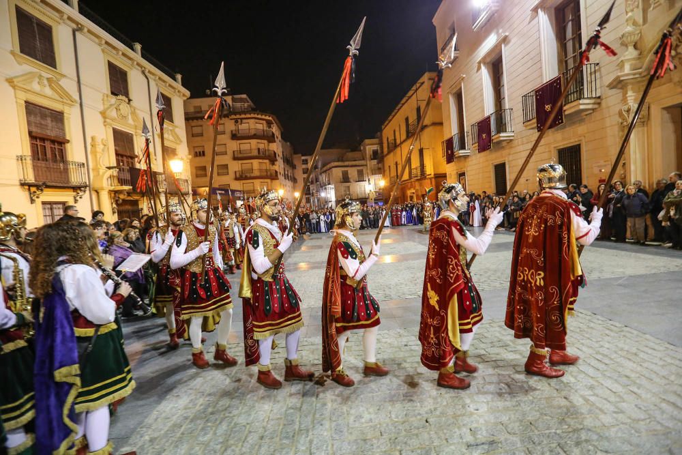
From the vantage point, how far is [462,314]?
10.6 feet

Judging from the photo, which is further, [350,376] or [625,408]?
[350,376]

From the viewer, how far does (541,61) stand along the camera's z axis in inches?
516

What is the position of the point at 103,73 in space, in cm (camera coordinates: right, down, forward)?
(-1130, -733, 1688)

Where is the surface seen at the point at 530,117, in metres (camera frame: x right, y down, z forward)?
(7.51, -4.34, 14.02)

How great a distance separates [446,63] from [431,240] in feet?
5.31

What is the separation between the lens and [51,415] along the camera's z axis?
2.29 metres

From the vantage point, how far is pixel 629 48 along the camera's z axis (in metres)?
9.52

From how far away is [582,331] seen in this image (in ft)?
13.8

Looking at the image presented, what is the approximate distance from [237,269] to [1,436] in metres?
9.18

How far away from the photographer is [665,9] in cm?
853

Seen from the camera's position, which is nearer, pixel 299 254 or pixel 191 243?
pixel 191 243

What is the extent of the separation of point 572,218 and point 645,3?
9.99m

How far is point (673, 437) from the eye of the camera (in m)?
2.37

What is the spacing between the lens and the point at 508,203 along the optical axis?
1512 cm

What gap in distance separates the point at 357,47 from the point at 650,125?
10.4 meters

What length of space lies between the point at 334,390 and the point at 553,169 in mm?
2978

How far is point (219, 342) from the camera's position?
418cm

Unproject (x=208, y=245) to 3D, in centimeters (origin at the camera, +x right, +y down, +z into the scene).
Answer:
(-148, 20, 396)

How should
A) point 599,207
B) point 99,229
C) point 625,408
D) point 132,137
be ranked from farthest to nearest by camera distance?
1. point 132,137
2. point 99,229
3. point 599,207
4. point 625,408

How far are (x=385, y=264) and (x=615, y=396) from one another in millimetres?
7059

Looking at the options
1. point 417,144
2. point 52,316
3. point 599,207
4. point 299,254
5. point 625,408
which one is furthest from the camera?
point 417,144

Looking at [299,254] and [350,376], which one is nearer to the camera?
[350,376]
